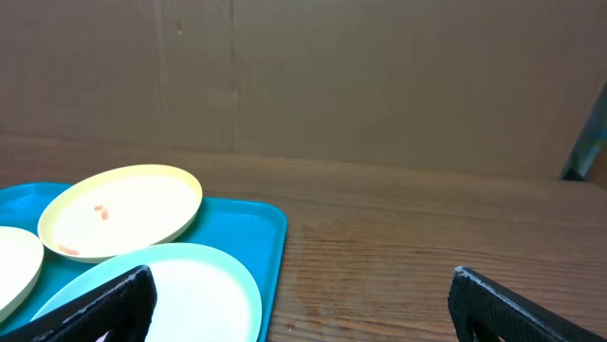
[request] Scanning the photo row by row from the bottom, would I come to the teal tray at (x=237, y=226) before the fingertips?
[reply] No
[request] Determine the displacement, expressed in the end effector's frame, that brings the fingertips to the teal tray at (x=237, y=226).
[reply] 8.7 centimeters to the left, 16.9 centimeters down, 27.1 centimeters forward
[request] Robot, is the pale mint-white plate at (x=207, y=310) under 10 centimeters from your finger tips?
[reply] No
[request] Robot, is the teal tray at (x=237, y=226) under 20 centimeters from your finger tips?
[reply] No
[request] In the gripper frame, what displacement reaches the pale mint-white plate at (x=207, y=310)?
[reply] 8.9 centimeters to the left, 17.0 centimeters down, 13.6 centimeters forward
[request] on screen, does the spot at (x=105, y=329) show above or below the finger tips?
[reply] Below
